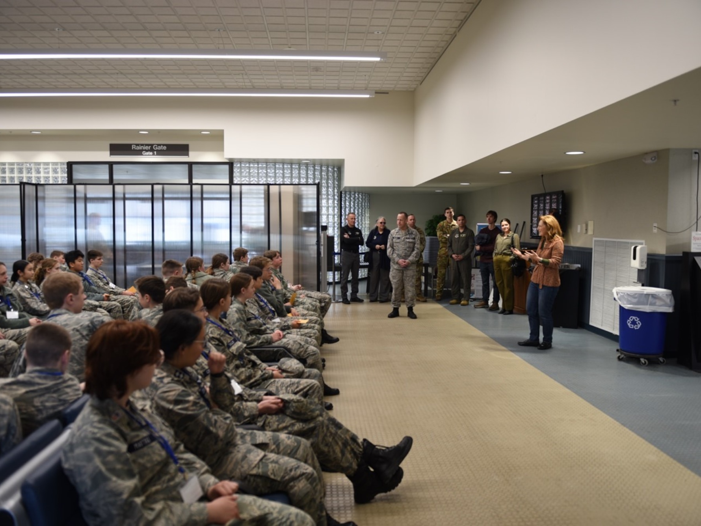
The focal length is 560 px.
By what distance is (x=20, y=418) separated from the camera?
208cm

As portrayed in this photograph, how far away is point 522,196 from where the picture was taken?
33.7ft

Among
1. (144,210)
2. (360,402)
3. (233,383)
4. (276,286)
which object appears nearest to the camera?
(233,383)

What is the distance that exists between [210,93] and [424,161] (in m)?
3.87

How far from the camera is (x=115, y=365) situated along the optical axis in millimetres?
1782

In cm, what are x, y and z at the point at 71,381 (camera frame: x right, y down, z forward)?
(-117, 49, 233)

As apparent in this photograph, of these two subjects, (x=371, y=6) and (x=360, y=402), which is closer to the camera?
(x=360, y=402)

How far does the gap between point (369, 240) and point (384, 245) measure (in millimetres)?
343

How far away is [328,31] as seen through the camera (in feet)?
24.8

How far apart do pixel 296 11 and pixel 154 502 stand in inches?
249

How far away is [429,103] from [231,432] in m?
8.18

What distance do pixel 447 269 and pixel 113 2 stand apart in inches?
309

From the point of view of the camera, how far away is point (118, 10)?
681 cm

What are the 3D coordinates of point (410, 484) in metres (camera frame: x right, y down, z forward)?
(0.35, 1.31, 3.31)

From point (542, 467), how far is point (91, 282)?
20.0 ft

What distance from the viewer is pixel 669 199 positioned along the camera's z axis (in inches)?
238

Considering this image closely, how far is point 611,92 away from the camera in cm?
370

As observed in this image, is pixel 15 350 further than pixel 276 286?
No

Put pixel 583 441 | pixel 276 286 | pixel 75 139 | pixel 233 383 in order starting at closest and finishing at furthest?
pixel 233 383, pixel 583 441, pixel 276 286, pixel 75 139

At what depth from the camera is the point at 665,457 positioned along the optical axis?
3636mm

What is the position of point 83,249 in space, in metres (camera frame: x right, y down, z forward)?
(-4.66, -0.24, 9.72)

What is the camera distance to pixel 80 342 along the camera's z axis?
332 centimetres

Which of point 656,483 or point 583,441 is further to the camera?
point 583,441
